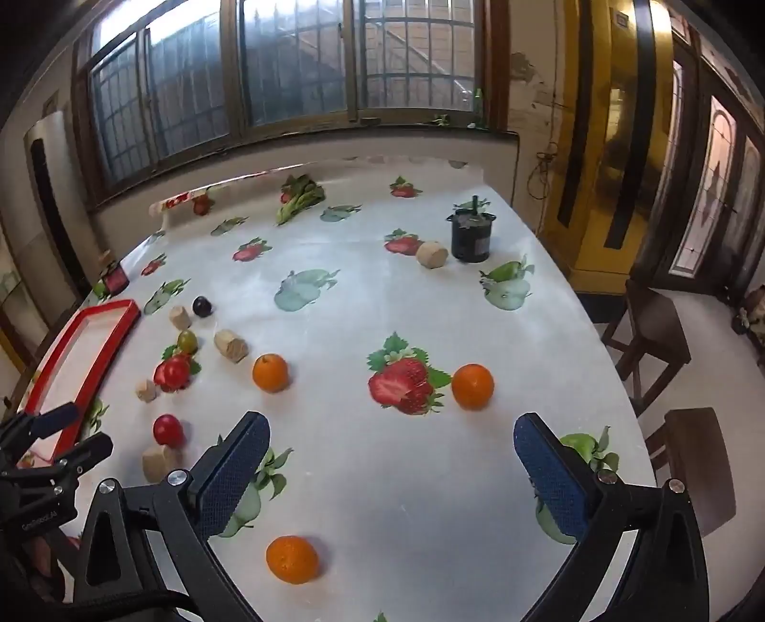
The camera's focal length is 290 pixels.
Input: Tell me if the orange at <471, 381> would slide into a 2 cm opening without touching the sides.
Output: No.
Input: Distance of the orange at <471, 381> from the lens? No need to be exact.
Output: 22 cm.
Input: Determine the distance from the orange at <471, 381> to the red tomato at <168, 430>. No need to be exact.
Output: 27 cm.
